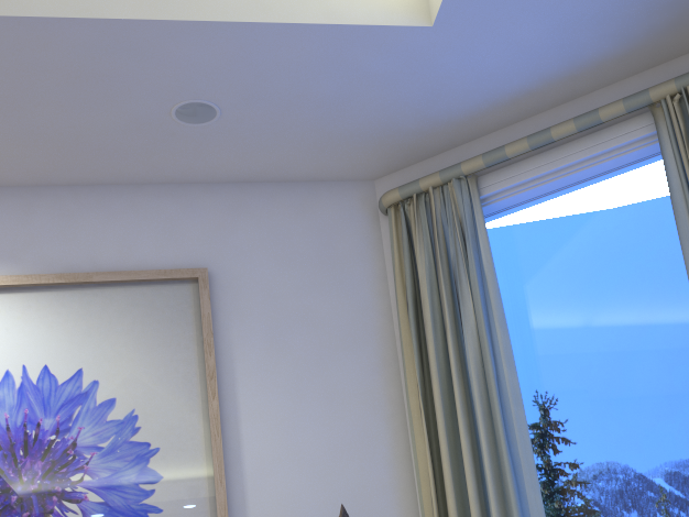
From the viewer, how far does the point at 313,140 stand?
305 cm

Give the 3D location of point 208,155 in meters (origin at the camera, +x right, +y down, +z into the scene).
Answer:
(-0.41, -0.31, 3.08)

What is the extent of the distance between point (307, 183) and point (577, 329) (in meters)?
1.03

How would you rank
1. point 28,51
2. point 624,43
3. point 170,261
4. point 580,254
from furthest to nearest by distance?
1. point 170,261
2. point 580,254
3. point 624,43
4. point 28,51

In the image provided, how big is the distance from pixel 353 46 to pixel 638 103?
83cm

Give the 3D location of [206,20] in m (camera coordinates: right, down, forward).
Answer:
(-0.33, -0.57, 2.48)

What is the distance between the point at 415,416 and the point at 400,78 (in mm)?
994

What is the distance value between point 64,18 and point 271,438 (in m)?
1.28

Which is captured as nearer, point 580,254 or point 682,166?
point 682,166

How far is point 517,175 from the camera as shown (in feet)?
9.88

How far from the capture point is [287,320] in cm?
309

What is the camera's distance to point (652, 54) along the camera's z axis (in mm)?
2800

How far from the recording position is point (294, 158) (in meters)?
3.15

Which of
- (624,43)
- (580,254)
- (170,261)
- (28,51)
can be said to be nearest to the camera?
(28,51)

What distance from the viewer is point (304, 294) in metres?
3.14

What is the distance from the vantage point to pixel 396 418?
3016 mm

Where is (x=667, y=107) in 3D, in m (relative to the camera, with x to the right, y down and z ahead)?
(0.91, -0.42, 2.74)

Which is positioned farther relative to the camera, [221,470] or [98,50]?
[221,470]

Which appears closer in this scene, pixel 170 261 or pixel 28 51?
pixel 28 51

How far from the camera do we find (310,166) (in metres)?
3.21

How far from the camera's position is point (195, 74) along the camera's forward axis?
2.68 meters

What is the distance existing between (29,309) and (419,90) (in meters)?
1.32

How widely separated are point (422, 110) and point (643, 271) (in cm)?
81
